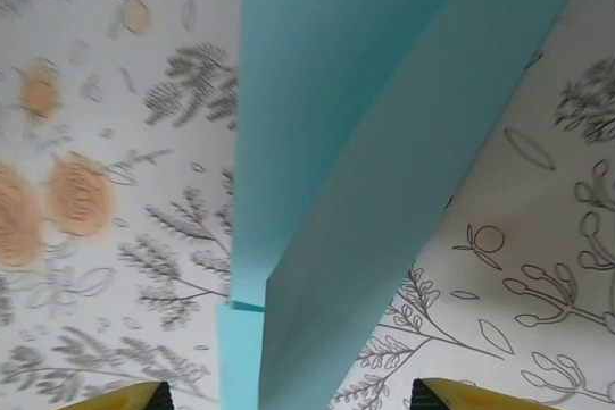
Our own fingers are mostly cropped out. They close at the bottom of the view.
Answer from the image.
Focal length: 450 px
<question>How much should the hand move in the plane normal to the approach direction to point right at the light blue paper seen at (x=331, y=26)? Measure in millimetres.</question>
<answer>right by 10 millimetres, up by 71 millimetres</answer>
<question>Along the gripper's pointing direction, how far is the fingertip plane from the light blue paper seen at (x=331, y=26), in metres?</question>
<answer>0.054 metres</answer>
